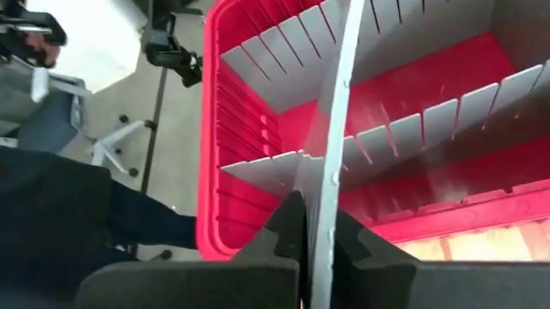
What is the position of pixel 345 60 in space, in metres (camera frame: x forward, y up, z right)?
(0.070, 0.024, 0.017)

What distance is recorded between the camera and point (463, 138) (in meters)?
0.284

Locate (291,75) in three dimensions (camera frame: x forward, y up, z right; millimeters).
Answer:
(412, 119, 18)

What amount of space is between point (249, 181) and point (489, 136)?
0.259 meters

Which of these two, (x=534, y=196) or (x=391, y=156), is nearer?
(x=534, y=196)

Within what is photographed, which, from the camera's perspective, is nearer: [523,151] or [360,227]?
[360,227]

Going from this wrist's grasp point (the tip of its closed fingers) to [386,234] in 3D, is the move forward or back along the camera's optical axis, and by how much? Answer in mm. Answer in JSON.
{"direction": "forward", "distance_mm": 97}

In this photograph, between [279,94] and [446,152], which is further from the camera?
[279,94]

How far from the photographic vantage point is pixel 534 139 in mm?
301

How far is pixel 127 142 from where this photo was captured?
2110 millimetres

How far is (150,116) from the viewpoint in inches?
83.18

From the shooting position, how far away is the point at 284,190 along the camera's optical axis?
0.341 metres

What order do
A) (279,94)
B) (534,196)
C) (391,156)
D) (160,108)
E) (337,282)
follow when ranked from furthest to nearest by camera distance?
(160,108) > (279,94) > (391,156) > (534,196) > (337,282)

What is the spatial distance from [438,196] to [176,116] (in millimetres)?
1923

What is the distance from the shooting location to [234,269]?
3.4cm

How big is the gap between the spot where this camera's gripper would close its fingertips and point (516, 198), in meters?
0.158

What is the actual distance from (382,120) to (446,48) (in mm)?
135

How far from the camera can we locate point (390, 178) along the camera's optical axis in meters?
0.347

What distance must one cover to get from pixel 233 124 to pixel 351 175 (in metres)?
0.153

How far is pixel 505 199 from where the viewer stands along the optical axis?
18.0 centimetres

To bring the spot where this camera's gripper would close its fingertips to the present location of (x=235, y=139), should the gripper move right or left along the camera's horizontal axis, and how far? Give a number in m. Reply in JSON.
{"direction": "left", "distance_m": 0.064}

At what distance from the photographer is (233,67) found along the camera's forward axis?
1.256 ft

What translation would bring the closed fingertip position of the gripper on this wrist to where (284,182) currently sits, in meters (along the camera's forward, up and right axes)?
(0.210, -0.013, -0.005)

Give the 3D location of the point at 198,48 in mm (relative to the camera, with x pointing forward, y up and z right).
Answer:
(2174, 838, -636)

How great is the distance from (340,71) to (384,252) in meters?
0.044

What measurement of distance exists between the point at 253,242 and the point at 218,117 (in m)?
0.265

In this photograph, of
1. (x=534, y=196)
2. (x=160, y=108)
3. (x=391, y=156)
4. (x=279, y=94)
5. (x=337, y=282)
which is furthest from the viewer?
(x=160, y=108)
